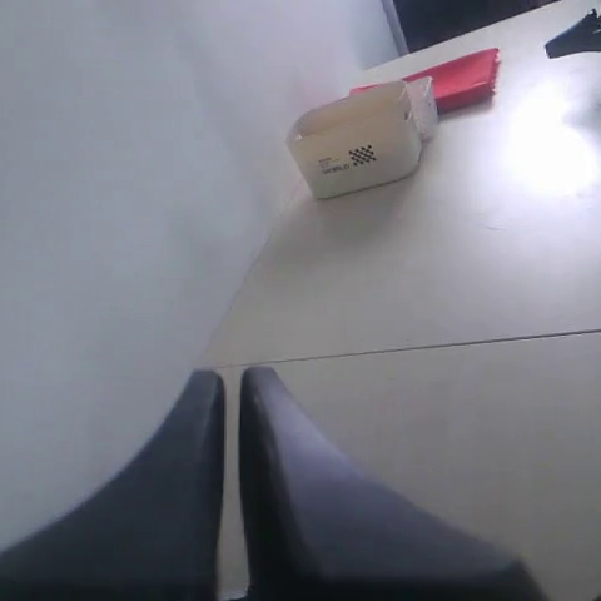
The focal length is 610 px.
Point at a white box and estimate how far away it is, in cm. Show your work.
Pixel: (353, 140)
Opposite edges: (298, 166), (414, 122)
Size in pixels = √((414 − 298)² + (166 − 122)²) = 124 px
Physical size ≈ 24.3 cm
Distance = focal length × physical size ÷ size in pixels = 610 × 24.3 ÷ 124 = 119.5 cm
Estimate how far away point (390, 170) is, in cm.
122.1
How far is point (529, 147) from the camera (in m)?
1.075
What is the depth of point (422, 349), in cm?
77.9
